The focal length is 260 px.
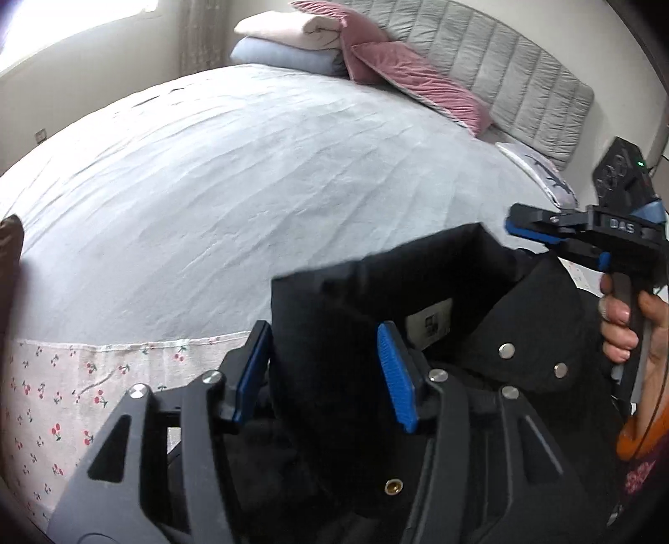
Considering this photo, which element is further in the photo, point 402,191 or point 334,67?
point 334,67

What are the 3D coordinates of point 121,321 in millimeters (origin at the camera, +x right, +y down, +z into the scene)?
(-185, 52, 170)

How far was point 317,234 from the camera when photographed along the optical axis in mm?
276

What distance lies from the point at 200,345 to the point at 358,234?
0.661ft

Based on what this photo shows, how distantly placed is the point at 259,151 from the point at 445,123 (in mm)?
720

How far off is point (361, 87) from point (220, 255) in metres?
0.946

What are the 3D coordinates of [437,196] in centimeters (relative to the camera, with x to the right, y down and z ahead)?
(18.1, -10.8, 37.9)

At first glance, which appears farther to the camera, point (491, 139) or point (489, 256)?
point (491, 139)

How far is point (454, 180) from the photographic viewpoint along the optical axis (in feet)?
1.431

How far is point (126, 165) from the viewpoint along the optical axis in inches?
12.02

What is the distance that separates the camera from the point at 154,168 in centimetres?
30.9

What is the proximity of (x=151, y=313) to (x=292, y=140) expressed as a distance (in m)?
0.357

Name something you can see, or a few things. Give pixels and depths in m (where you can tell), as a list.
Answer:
- grey bed (233,175): 0.320 m
- black coat (481,293)

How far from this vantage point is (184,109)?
47.2 cm

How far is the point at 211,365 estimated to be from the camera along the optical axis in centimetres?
17.0

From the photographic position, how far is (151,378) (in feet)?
0.490

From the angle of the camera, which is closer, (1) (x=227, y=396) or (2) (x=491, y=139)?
(1) (x=227, y=396)

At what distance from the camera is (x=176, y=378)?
0.156 metres
